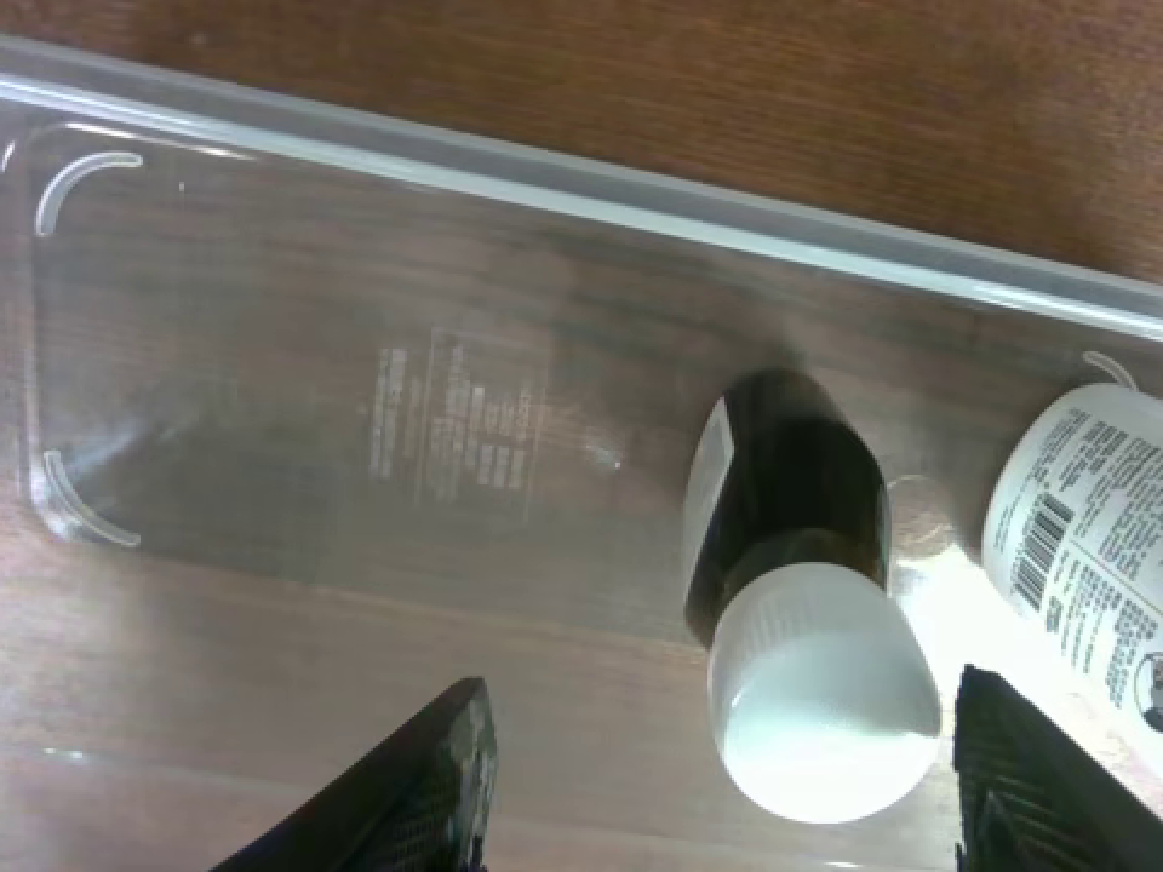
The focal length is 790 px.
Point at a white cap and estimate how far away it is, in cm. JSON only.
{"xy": [825, 698], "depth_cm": 10.5}
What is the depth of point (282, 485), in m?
0.209
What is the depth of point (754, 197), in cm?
19.3
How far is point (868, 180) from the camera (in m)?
0.192
